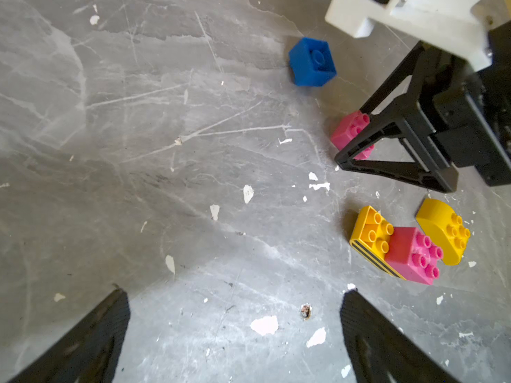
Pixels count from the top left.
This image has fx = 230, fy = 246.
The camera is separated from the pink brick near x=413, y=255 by 7.1 in.
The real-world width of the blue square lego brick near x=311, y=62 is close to 1.4 in.
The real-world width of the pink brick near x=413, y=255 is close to 1.5 in.
